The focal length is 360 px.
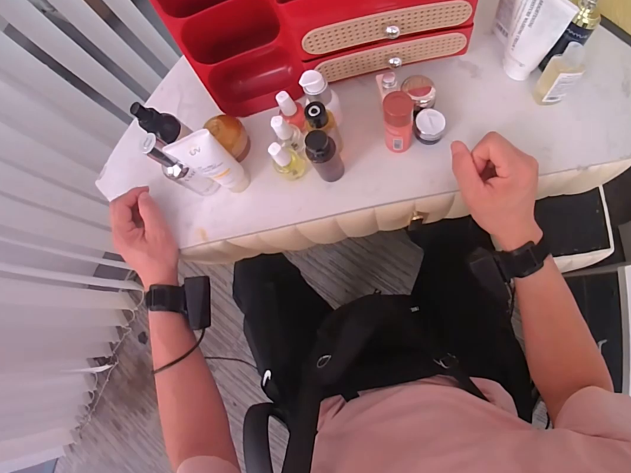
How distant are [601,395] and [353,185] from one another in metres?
0.39

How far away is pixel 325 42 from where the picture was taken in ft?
1.17

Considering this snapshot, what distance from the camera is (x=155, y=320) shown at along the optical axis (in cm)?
43.2

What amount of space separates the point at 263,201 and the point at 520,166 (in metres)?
0.30

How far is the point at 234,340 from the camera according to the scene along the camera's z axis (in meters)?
1.13

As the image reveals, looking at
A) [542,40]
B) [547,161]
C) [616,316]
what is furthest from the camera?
[616,316]

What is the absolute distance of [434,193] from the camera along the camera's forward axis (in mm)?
422

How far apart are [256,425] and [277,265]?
11.73 inches

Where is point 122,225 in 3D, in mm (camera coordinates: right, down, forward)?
(-255, -13, 431)

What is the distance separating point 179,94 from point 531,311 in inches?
22.70

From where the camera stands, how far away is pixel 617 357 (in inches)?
18.74

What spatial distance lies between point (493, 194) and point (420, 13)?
215 millimetres

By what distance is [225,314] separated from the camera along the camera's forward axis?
1.16m

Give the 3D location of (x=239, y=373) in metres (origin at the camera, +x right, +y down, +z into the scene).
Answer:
(-0.257, 0.450, 1.118)

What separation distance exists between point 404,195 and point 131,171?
400 millimetres

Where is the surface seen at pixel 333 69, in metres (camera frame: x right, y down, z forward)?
(0.018, -0.202, 0.405)

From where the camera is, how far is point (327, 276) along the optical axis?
3.727 ft

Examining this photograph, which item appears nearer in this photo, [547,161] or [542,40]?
[542,40]

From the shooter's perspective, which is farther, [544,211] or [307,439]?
[544,211]

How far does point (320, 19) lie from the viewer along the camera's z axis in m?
0.34

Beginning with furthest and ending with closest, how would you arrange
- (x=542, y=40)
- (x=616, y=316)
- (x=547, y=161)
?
(x=616, y=316) > (x=547, y=161) > (x=542, y=40)

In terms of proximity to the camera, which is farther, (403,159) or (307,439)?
(403,159)

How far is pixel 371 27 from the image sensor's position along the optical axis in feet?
1.12
